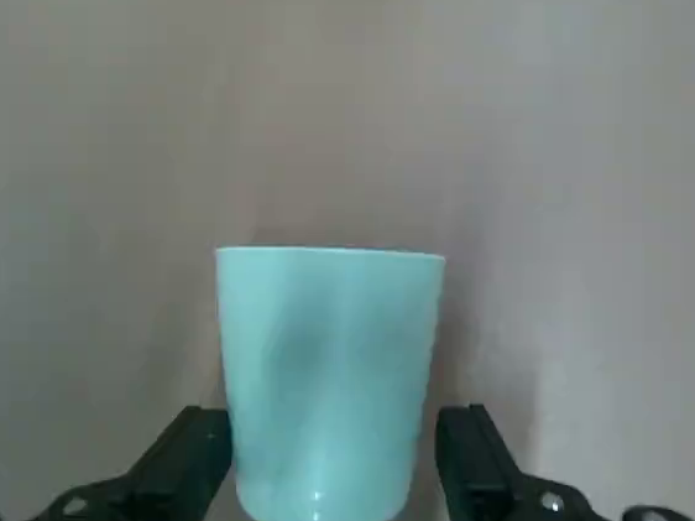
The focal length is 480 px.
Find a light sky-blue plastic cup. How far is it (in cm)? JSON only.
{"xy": [328, 327], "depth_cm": 12.5}
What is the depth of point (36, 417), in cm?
19.7
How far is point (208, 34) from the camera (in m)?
0.215
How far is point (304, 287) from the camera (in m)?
0.124
